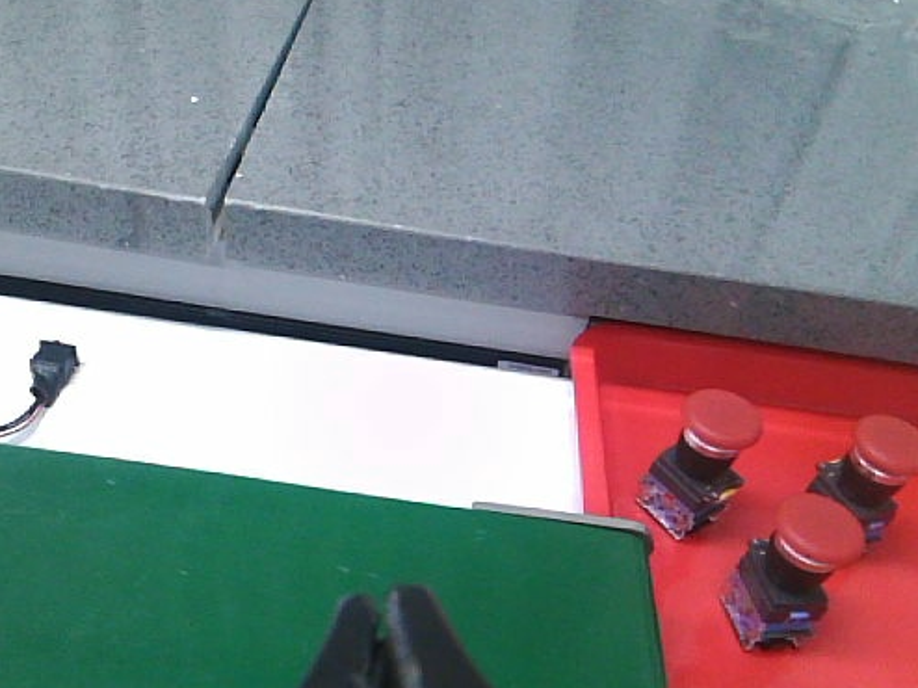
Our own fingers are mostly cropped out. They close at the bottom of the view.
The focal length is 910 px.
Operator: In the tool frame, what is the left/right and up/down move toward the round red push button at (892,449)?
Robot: 23.7 cm right, 9.6 cm down
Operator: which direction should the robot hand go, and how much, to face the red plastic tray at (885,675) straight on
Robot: 23.2 cm right, 19.5 cm down
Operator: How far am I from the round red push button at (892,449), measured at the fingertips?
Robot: 39.7 cm
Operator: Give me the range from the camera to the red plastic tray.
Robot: 43.1 cm
